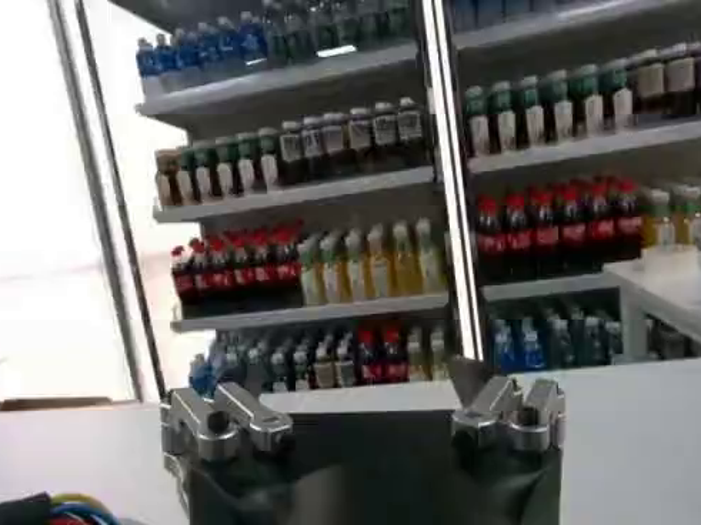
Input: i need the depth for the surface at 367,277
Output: 1.42m
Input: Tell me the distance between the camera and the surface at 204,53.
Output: 1.47m
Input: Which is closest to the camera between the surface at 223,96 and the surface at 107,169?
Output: the surface at 223,96
